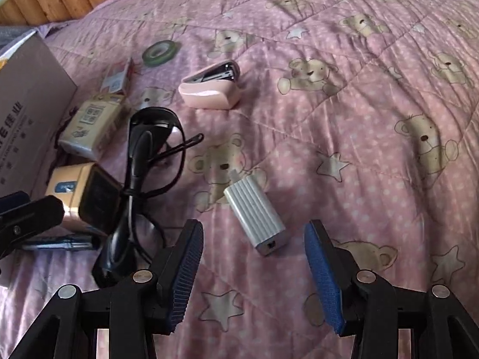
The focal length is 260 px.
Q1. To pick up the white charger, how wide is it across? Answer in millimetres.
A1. That'd be about 21 millimetres.

